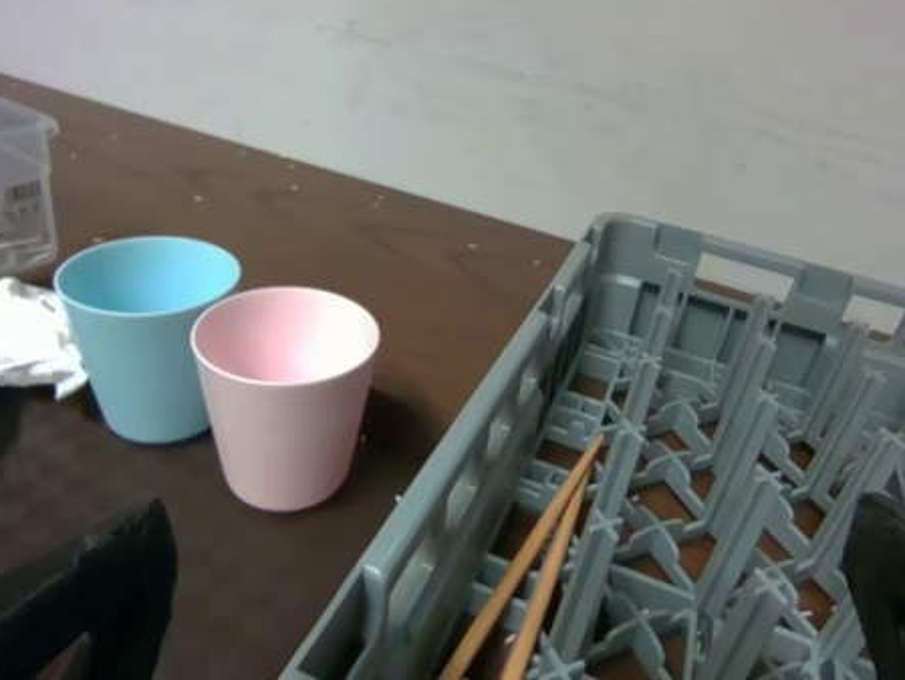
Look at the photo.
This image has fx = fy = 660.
After spinning the image half a turn, is the small light-blue cup located at x=138, y=285 on the right-hand side?
Yes

If a left-to-right scan line sweeps across the photo, does it pass the gripper after or before the small light-blue cup located at x=138, y=285?
After

